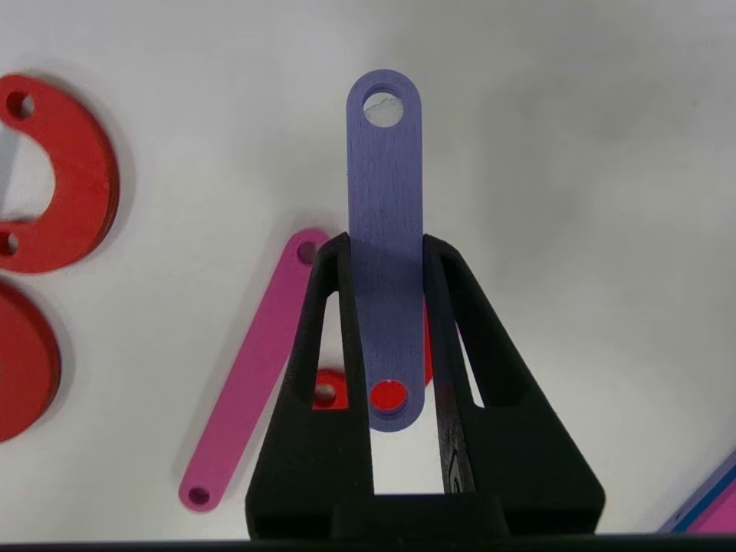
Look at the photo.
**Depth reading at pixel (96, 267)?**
about 0.188 meters

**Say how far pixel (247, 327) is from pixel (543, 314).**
about 0.116 meters

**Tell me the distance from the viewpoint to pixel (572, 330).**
about 0.195 meters

